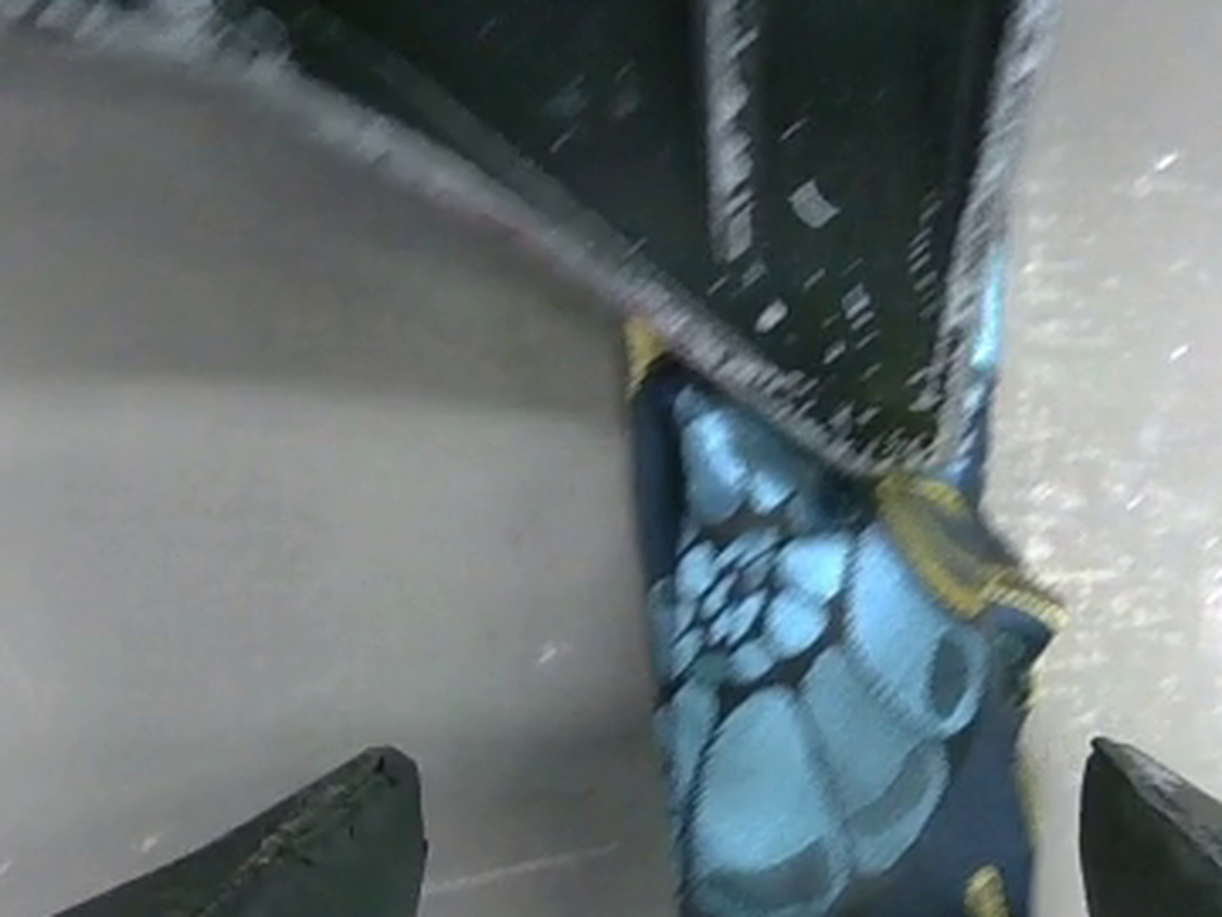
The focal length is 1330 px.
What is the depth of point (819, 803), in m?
0.122
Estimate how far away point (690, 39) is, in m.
0.105
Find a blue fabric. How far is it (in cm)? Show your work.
Position in the image: (850, 633)
Opposite edges: (658, 664), (1053, 630)
Size in pixels = sqrt((1053 - 658)^2 + (664 - 630)^2) = 396 px
Physical size: about 4.1 cm
Distance from the camera = focal length * physical size / size in pixels = 1330 * 4.1 / 396 = 13.8 cm
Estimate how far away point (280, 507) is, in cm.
15.5
